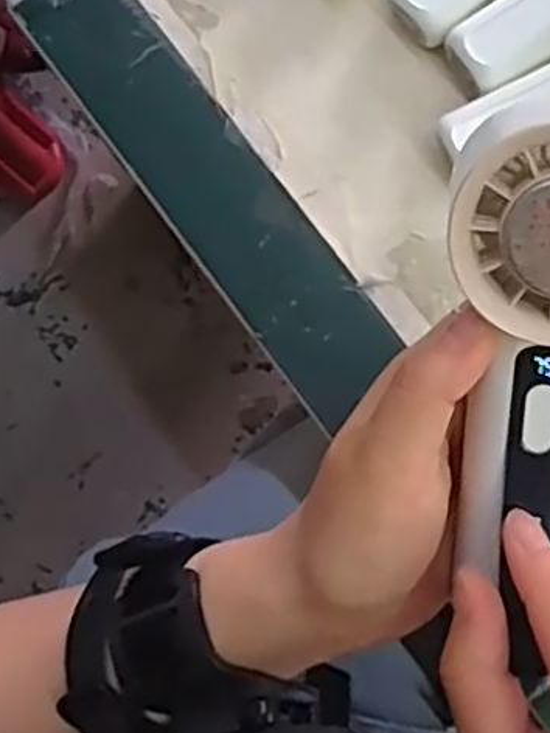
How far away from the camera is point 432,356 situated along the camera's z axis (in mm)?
241

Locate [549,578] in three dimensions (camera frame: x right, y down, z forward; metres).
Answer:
(0.070, 0.052, 0.236)

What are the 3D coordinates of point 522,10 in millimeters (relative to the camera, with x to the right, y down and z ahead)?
(113, -164, 392)

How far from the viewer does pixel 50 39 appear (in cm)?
45.3

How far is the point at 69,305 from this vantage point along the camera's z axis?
47.39 inches

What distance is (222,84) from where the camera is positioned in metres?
0.44

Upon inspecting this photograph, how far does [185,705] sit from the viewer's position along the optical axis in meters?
0.31

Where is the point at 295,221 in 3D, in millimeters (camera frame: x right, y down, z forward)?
(10, -67, 420)

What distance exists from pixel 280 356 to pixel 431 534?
168 mm

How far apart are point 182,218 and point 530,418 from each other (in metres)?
0.23

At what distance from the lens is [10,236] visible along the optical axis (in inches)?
48.71

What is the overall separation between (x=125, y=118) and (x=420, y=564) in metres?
0.27

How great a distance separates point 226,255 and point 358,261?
60 millimetres

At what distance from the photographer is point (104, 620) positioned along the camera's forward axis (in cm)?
31.8

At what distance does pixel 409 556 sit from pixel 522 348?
6.6cm

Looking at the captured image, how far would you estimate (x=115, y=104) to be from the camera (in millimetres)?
440

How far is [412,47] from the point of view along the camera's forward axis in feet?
1.39
